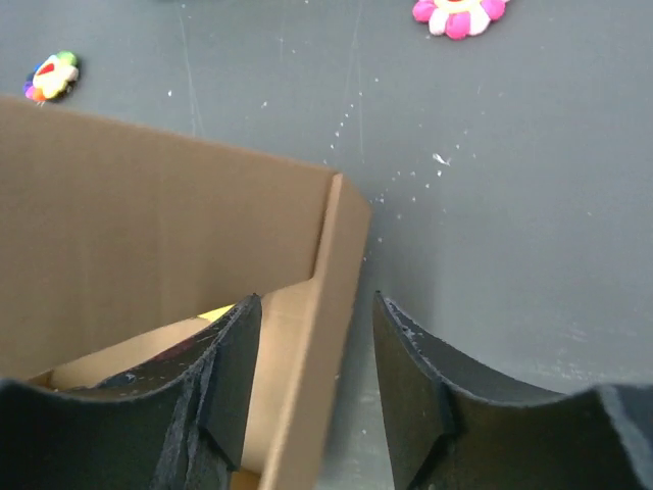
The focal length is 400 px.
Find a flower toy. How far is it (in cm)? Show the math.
Position in the image: (459, 19)
Edge pixels: (415, 19), (497, 19)
Span in the image = 497 - 415 = 82 px
True span ≈ 6.0 cm
Depth = focal length · true span / span in the image = 400 · 6.0 / 82 = 29.3 cm
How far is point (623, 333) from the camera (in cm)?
21.7
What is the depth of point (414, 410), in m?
0.083
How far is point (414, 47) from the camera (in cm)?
30.8
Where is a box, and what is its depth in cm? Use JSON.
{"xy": [202, 239], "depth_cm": 14.1}
